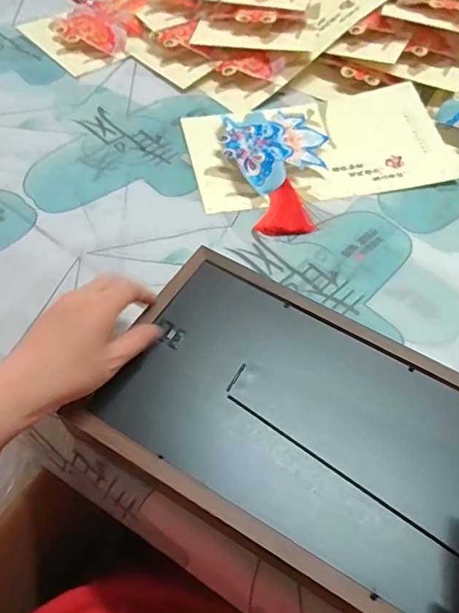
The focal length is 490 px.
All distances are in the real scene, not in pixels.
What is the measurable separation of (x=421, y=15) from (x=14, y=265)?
2.132ft

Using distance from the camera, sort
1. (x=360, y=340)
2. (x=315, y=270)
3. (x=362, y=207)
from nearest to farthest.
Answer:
(x=360, y=340) → (x=315, y=270) → (x=362, y=207)

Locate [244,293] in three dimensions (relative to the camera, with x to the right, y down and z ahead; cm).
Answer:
(1.4, -1.2, 44.4)

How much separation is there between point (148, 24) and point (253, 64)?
192 millimetres

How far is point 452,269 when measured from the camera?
52.9 cm

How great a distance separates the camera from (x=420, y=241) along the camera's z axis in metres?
0.550

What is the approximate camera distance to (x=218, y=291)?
443mm

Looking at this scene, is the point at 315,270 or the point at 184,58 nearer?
the point at 315,270

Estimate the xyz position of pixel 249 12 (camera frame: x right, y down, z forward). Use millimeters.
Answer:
(29, -416, 694)

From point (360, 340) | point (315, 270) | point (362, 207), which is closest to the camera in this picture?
point (360, 340)

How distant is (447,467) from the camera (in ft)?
1.193

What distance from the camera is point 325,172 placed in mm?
598

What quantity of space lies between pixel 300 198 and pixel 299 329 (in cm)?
21.3

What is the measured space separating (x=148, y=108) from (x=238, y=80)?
0.441ft

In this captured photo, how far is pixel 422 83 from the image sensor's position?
690 mm

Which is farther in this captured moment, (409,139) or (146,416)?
(409,139)

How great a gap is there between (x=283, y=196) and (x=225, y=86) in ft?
0.766

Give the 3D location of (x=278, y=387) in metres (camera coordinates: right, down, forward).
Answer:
(0.040, 0.066, 0.395)

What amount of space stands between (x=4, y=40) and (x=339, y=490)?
0.791 metres

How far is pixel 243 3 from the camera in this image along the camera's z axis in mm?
713

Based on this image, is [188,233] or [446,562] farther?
[188,233]

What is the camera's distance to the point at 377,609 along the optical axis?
303mm

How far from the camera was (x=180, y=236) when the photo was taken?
0.533 m
